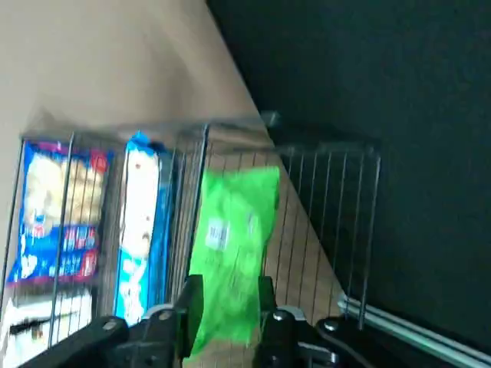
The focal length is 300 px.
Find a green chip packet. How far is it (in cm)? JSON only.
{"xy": [234, 269], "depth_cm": 17.8}
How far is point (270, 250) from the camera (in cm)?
74.1
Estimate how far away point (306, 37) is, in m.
0.531
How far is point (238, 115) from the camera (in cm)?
65.4
